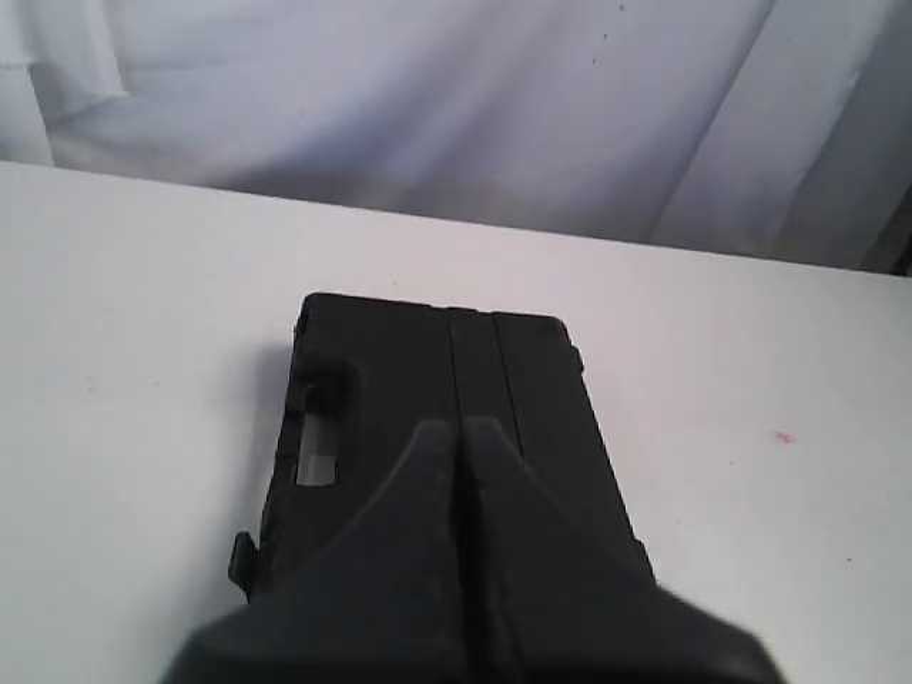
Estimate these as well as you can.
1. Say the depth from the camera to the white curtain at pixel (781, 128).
90.8 cm.
